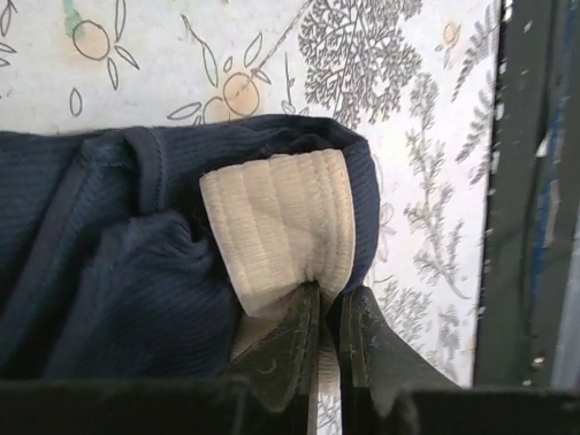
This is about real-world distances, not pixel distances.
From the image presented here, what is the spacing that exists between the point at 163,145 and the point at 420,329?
167 millimetres

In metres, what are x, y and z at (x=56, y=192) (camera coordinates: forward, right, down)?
(0.117, -0.052, -0.005)

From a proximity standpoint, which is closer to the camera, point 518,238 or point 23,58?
point 23,58

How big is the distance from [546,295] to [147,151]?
301 millimetres

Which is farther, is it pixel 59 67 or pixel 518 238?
pixel 518 238

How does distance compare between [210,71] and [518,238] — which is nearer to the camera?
[210,71]

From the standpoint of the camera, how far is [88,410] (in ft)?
0.108

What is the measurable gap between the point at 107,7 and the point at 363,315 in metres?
0.092

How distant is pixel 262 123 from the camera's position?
142mm

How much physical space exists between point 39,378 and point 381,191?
130mm

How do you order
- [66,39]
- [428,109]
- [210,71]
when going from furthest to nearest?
[428,109]
[210,71]
[66,39]

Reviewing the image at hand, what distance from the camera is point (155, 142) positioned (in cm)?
12.1

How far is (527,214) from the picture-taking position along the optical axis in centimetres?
28.2

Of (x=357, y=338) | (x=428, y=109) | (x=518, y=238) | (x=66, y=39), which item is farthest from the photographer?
(x=518, y=238)

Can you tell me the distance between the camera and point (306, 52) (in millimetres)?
158

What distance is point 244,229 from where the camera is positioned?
0.420 ft

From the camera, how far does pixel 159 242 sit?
0.407 feet

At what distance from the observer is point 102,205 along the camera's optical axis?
123mm

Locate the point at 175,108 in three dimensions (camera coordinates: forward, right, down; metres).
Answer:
(0.137, -0.030, -0.029)

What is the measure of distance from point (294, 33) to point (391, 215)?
8.5 cm

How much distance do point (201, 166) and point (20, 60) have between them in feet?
0.144

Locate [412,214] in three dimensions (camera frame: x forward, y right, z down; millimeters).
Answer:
(212, 54, -1)

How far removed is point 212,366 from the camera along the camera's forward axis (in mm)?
141
